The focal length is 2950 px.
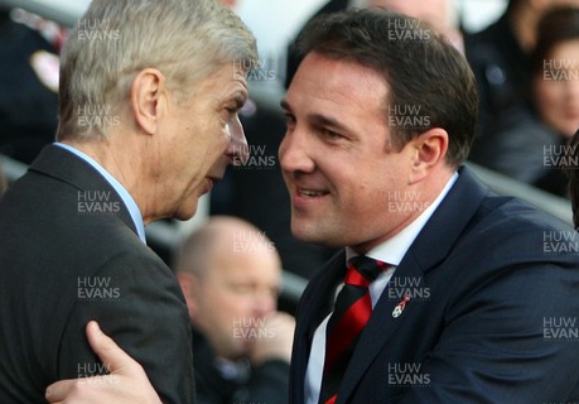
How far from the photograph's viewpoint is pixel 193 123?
623 centimetres

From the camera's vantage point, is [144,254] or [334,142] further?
[334,142]

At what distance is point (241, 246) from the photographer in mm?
10209

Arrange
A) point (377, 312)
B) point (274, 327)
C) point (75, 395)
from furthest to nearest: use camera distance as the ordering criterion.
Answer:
1. point (274, 327)
2. point (377, 312)
3. point (75, 395)

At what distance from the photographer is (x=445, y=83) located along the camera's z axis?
6.72m

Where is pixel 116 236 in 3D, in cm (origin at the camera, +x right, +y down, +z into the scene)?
(-33, 7, 562)

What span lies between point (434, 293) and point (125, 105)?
80 centimetres

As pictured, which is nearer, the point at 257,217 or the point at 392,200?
the point at 392,200

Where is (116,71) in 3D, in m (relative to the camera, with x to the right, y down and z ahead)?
(-0.35, -0.26, 5.96)

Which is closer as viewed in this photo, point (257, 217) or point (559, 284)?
point (559, 284)

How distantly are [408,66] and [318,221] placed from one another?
1.44ft

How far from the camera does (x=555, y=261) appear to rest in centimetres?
610

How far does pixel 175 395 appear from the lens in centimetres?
575

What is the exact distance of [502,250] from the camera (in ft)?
20.2

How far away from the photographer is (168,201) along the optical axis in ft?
20.7

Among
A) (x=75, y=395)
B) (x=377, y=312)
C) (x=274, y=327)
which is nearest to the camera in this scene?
(x=75, y=395)

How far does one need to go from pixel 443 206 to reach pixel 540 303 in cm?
68

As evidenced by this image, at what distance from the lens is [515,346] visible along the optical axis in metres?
5.99

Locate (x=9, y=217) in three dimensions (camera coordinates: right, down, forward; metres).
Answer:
(-0.55, 0.03, 5.78)

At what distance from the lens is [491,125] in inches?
464

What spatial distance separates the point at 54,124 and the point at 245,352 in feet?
3.76

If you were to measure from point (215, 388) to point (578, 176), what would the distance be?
2.80 m

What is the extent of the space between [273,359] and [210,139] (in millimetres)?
3548
